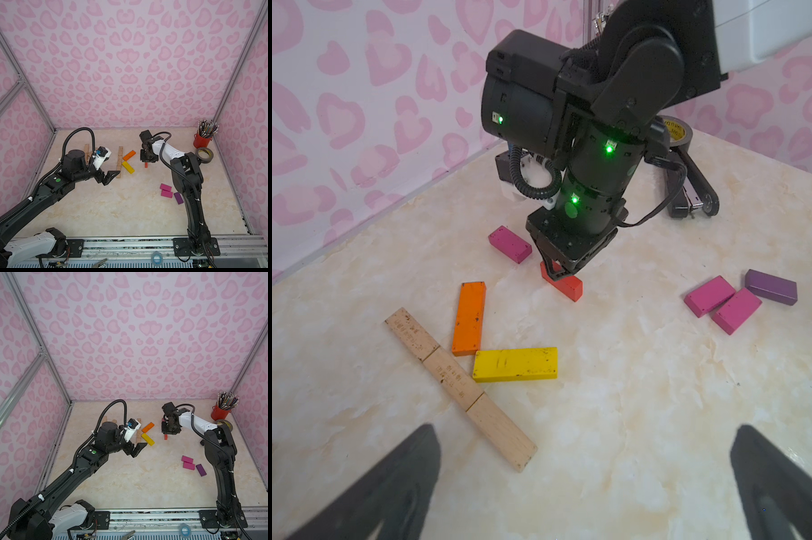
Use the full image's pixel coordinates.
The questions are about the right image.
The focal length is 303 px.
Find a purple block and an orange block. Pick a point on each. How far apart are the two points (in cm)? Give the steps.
Purple block: at (771, 287), depth ≈ 39.2 cm
Orange block: at (469, 318), depth ≈ 36.2 cm
Gap across the image ≈ 38.1 cm
Depth gap = 39.2 − 36.2 = 3.0 cm
Straight-line distance = √(gap across the image² + depth gap²) = √(38.1² + 3.0²) = 38.2 cm
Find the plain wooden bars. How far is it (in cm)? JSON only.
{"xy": [443, 369], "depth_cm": 32.7}
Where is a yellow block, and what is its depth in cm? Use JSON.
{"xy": [515, 363], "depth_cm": 33.0}
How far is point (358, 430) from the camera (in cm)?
30.5
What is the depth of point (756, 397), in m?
0.328
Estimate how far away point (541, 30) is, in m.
0.597
